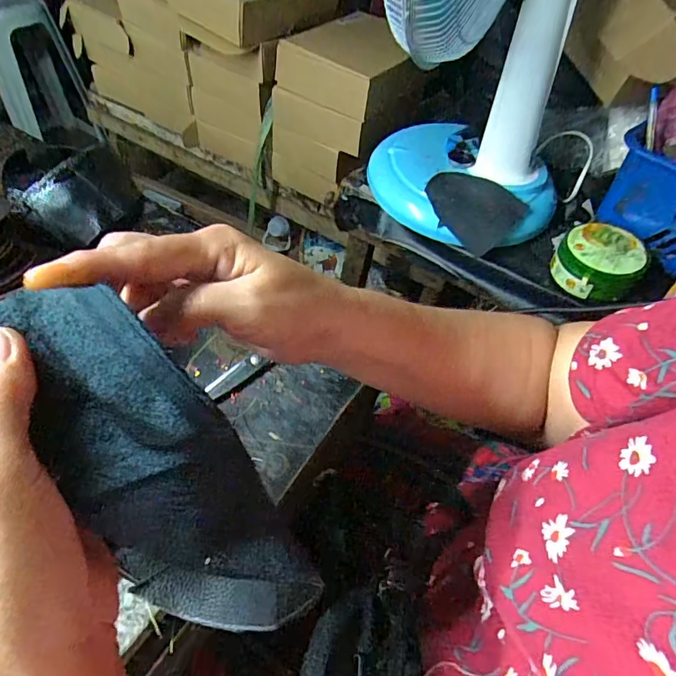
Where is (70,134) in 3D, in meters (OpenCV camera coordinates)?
(-1.188, -0.903, 1.972)

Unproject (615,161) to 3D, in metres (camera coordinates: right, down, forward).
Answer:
(0.421, -0.270, 0.726)

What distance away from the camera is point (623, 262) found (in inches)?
23.90

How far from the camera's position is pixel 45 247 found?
0.474 metres

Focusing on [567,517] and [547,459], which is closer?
[567,517]

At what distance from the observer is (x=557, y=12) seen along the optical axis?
554 millimetres

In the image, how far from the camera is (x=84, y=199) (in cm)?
47.6

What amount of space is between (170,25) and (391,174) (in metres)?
0.635

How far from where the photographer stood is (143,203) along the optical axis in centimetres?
55.1

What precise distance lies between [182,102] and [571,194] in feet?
2.927

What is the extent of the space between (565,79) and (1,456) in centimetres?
89.0

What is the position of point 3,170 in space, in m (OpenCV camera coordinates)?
(-0.418, -0.209, 0.552)

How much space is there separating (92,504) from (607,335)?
0.920 ft

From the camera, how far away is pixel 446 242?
2.250 feet

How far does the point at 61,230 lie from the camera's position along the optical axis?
478 millimetres

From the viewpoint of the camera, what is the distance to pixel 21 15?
151.5cm

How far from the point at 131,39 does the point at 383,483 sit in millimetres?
1181

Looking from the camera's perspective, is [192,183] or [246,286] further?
[192,183]

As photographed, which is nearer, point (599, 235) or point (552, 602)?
point (552, 602)

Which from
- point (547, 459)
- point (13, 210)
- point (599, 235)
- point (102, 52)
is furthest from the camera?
point (102, 52)

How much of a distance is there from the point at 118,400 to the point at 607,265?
2.016 feet

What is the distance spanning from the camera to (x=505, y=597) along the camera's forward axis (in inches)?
9.42

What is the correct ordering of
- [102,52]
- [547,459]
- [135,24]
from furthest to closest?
1. [102,52]
2. [135,24]
3. [547,459]
